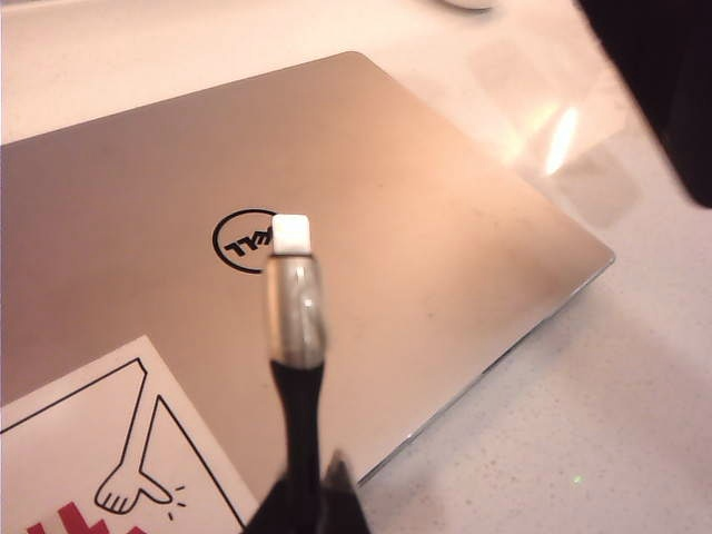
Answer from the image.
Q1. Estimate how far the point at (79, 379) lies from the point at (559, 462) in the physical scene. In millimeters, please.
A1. 197 mm

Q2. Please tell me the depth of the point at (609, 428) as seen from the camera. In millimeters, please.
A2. 238 mm

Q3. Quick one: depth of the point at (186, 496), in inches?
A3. 6.6 in

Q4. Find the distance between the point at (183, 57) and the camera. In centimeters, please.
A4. 35.3 cm

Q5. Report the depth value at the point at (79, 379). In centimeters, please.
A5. 18.3 cm

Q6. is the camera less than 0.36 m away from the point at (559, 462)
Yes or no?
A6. yes

